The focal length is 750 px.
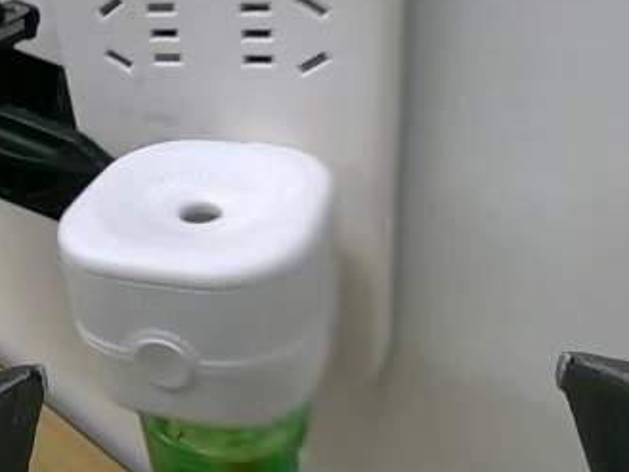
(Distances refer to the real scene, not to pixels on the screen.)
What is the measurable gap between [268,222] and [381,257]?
5.3 cm

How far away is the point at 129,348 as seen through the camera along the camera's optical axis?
0.485 ft

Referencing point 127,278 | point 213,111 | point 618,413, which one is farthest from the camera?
point 213,111

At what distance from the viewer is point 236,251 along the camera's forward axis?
14.3 centimetres

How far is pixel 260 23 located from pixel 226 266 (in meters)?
0.061

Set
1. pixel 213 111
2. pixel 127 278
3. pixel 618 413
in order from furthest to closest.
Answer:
pixel 213 111 > pixel 127 278 > pixel 618 413

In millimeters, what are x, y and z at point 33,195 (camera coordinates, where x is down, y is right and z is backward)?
(-11, -79, -205)

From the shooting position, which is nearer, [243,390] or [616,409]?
[616,409]

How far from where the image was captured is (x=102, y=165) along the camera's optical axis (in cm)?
19.7

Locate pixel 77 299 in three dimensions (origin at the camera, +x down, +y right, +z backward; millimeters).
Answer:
(13, -48, -147)

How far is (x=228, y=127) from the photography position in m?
0.185

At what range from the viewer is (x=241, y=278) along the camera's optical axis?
5.51 inches

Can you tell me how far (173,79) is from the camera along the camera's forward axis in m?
0.183

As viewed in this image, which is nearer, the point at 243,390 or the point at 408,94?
the point at 243,390

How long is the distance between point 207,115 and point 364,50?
0.042 meters

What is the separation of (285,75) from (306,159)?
0.77 inches

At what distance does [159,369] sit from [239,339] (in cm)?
1.8

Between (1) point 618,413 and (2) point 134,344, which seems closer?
(1) point 618,413

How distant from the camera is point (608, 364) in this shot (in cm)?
10.0

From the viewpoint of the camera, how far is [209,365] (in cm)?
14.8

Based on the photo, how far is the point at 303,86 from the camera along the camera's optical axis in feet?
0.573

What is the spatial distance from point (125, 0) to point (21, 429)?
0.118 meters

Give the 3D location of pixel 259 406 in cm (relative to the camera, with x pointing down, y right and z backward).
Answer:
(3.6, -1.2, -15.8)
